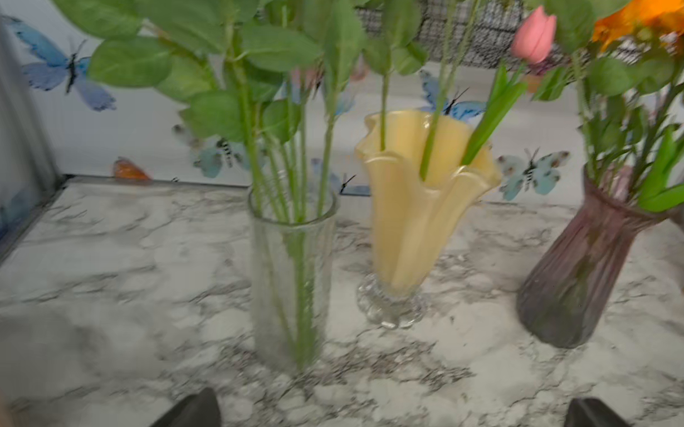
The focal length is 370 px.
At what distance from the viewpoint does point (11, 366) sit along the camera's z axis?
0.412 metres

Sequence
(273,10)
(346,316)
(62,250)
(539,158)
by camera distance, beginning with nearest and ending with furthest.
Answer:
1. (273,10)
2. (346,316)
3. (62,250)
4. (539,158)

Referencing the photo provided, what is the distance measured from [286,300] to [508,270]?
1.200 feet

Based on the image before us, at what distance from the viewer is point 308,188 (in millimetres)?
348

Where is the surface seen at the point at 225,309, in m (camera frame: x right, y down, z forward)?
(-0.133, 0.106, 0.470)

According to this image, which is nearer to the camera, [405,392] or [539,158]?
[405,392]

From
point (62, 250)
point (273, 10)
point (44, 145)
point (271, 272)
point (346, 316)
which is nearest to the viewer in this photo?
point (273, 10)

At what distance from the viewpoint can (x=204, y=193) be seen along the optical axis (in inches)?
24.84

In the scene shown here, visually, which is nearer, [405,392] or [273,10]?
[273,10]

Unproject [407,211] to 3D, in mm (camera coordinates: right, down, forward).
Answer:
(62, -1, 341)

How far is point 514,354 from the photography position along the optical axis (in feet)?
1.453

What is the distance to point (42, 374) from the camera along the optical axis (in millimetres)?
406

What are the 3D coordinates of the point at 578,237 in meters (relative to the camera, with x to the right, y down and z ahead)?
(0.266, 0.026, 0.390)

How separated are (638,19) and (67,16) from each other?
0.464m

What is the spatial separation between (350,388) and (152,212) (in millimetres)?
379

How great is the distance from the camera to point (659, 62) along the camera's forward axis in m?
0.332

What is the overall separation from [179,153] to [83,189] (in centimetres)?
13.9

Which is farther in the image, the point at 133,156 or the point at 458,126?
the point at 133,156

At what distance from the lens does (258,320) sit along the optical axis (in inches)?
14.83

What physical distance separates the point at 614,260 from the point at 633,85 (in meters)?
0.172

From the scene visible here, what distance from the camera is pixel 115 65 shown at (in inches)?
10.67

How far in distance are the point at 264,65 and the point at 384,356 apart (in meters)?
0.319

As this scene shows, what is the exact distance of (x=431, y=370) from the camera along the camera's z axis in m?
0.423
